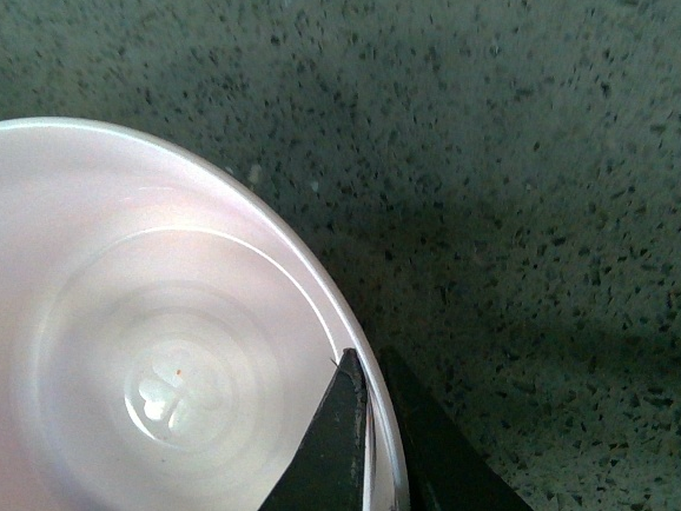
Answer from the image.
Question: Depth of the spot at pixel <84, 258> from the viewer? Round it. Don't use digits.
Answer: Twelve centimetres

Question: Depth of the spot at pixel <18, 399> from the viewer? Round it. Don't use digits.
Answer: Twelve centimetres

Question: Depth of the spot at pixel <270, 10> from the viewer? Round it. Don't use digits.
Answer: Fourteen centimetres

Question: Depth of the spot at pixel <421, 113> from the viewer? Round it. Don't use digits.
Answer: Thirteen centimetres

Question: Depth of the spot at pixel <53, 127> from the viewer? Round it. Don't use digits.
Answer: Eight centimetres

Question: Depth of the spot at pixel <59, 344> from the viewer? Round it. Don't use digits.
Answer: Twelve centimetres

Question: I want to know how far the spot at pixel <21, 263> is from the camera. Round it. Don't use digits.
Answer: Twelve centimetres

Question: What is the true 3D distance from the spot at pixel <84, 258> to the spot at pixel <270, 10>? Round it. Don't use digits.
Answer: Nine centimetres

